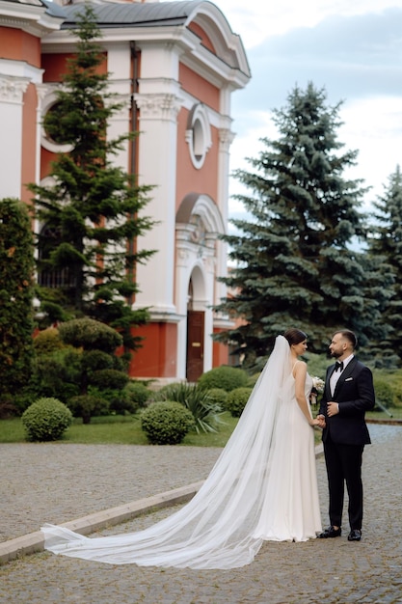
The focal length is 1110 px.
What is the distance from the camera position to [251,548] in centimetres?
926

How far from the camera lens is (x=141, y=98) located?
34.6 metres

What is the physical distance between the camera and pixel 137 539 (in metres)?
9.43

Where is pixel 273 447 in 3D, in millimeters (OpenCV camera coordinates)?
(678, 1360, 10398)

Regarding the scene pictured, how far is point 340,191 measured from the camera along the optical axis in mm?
32219

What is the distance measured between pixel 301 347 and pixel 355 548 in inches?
78.3

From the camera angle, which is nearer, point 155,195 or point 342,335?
point 342,335

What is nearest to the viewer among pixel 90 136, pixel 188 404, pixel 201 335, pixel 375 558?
pixel 375 558

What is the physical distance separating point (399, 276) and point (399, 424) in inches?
563

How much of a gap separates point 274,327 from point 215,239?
8.20m

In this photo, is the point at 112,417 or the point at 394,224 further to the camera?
the point at 394,224

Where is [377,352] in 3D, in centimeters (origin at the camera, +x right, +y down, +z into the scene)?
(630, 181, 3959)

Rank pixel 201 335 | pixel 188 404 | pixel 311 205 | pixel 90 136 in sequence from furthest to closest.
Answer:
pixel 201 335, pixel 311 205, pixel 90 136, pixel 188 404

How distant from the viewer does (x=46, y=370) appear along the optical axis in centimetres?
2256

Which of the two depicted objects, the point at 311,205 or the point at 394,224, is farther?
the point at 394,224

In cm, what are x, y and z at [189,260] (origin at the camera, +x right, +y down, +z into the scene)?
(-38, -134, 3641)

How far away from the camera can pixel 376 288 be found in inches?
1265

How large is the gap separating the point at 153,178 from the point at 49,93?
4147 millimetres

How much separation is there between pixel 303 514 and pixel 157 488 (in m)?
3.26

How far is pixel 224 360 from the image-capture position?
39.9 meters

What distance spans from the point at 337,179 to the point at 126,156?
7055mm

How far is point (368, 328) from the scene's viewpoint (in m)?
33.6

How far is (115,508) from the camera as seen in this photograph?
11.0m
